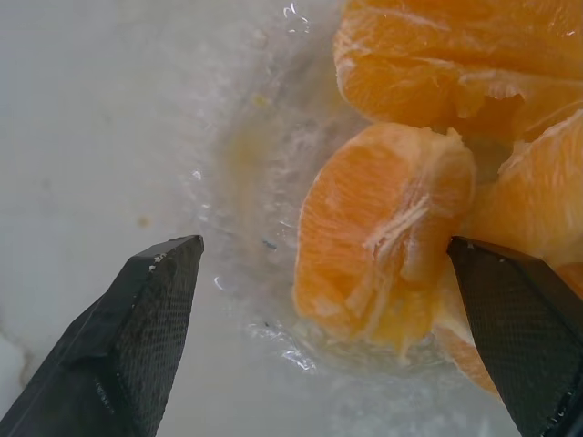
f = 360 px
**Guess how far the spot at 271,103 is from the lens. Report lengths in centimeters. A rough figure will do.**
12 cm

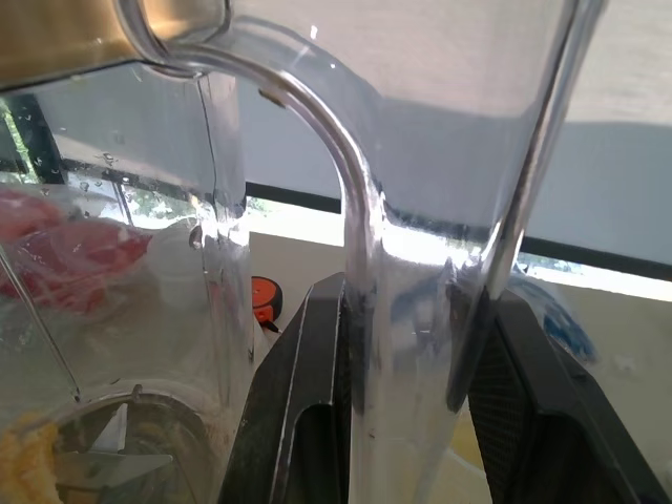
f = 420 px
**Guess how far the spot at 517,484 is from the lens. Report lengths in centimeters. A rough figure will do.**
7 cm

